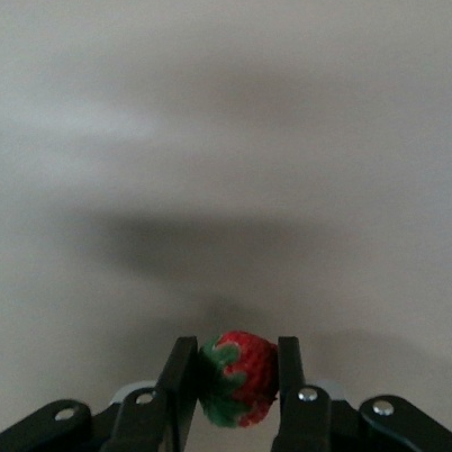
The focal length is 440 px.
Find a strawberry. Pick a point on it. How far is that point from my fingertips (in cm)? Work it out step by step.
Where the fingertips would meet: at (237, 360), depth ≈ 16.4 cm
Strawberry: at (240, 380), depth ≈ 14.3 cm
Forward = object depth − fingertip depth = 14.3 − 16.4 = -2.1 cm
Right of the fingertips ≈ 0.2 cm
Down from the fingertips ≈ -0.1 cm
Straight-line distance = √(forward² + right² + down²) = √((-2.1)² + 0.2² + (-0.1)²) = 2.1 cm
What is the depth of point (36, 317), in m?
0.28
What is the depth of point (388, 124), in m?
0.23
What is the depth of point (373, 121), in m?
0.23
